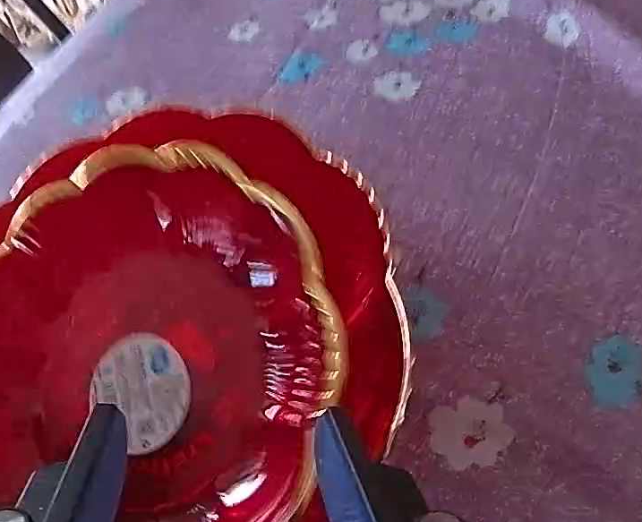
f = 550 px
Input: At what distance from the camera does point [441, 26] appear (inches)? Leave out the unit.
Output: 10
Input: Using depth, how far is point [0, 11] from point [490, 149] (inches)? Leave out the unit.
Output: 104
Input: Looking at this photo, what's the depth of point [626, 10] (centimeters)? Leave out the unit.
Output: 22
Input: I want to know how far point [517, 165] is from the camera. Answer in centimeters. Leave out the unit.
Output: 20
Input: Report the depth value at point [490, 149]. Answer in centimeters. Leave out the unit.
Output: 21
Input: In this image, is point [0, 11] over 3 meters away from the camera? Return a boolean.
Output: false
